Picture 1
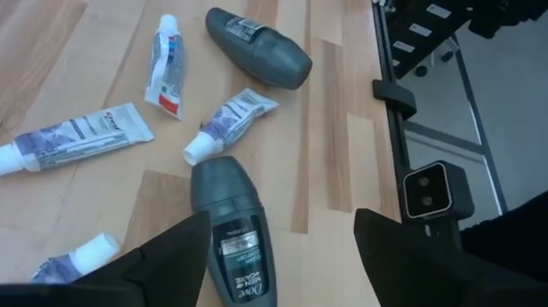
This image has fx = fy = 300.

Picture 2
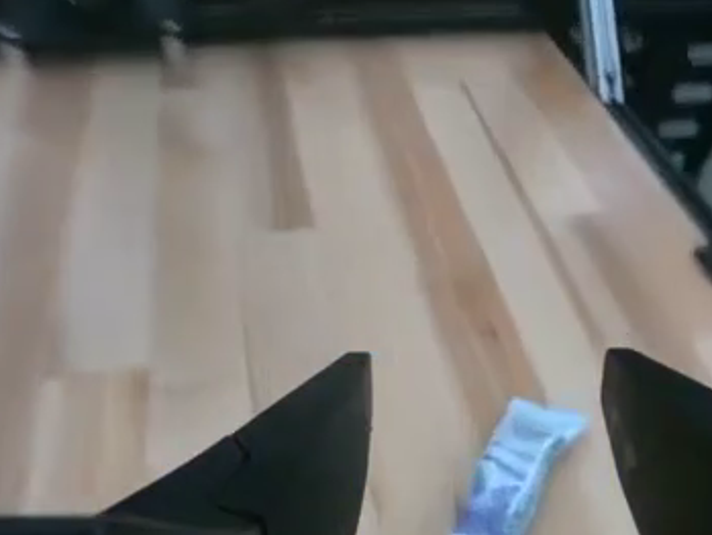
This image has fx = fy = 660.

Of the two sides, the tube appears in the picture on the right.
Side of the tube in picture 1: left.
